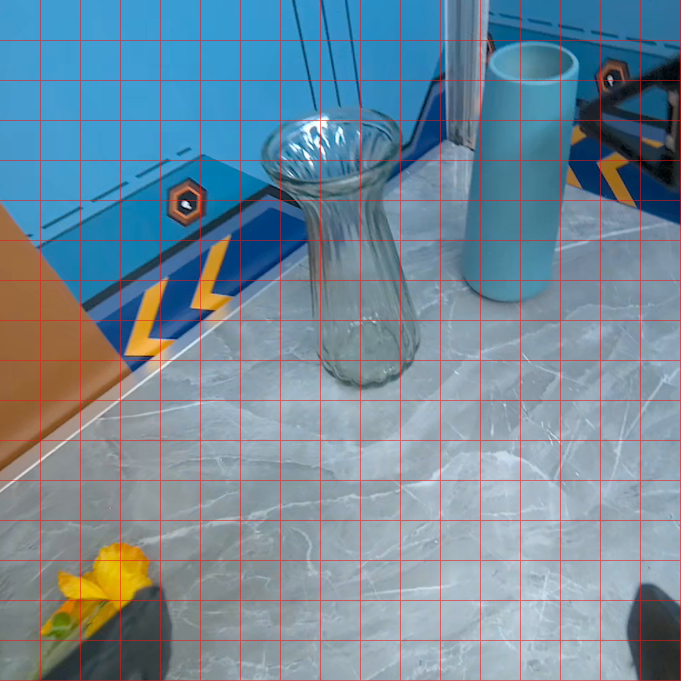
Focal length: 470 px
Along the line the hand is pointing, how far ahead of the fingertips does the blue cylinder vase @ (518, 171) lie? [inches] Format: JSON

{"value_in": 14.4}

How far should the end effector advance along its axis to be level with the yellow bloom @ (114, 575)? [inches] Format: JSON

{"value_in": 7.1}

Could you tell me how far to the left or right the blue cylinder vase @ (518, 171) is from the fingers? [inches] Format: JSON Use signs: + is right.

{"right_in": 4.3}

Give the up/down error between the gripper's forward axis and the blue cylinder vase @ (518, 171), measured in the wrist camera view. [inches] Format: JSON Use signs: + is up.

{"up_in": 1.1}

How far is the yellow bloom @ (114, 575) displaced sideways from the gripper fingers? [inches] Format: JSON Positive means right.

{"right_in": -8.1}

